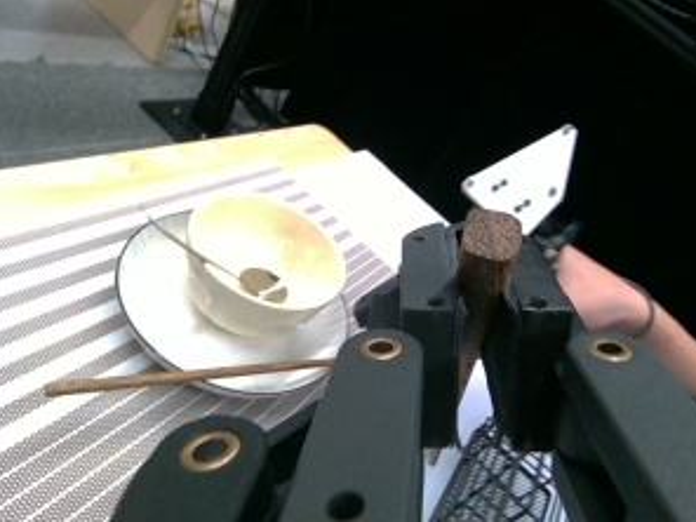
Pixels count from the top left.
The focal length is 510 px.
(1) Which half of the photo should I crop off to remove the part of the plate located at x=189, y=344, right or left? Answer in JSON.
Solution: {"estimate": "left"}
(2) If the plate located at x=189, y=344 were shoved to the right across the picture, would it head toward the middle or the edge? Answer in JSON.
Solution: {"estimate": "the middle"}
